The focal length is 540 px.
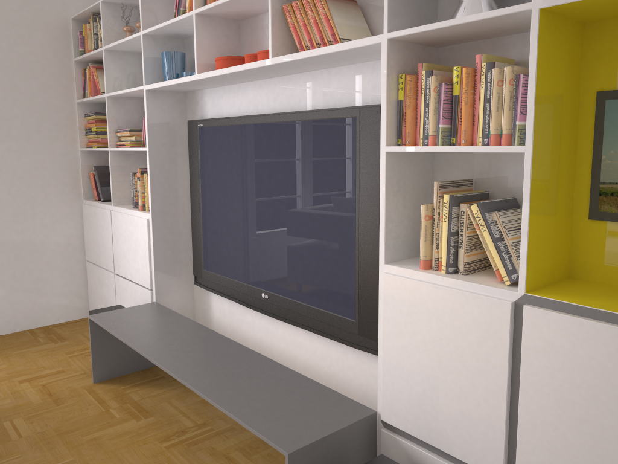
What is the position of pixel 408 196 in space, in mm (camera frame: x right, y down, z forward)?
(376, -93, 2012)

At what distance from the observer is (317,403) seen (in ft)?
6.97

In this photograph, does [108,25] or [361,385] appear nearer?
[361,385]

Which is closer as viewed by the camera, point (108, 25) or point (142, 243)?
point (142, 243)

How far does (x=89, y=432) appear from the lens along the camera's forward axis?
275 centimetres

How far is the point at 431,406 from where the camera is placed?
1.83 m

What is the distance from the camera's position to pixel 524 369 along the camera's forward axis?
1.55 meters

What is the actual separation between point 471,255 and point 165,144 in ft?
7.64

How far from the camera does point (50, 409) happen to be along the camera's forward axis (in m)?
2.99

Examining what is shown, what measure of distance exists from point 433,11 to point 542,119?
72 centimetres

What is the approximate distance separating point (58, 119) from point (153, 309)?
195 centimetres

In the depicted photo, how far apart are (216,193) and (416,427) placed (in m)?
1.85

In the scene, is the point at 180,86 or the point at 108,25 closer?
the point at 180,86

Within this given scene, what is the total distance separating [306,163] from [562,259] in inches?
49.1

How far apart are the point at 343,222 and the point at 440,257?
0.65 m

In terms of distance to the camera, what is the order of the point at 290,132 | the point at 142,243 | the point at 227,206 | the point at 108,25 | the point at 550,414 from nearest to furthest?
the point at 550,414
the point at 290,132
the point at 227,206
the point at 142,243
the point at 108,25

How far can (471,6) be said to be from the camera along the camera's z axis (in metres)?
1.68

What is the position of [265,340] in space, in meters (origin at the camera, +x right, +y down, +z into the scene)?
(-0.25, 0.69, 3.11)

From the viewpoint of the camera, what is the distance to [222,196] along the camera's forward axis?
316cm

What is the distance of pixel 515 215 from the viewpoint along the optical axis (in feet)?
5.68

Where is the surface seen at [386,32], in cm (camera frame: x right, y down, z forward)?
(27, -65, 185)

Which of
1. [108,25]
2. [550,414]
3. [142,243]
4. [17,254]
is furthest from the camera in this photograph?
[17,254]

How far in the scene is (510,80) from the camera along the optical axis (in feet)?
5.11
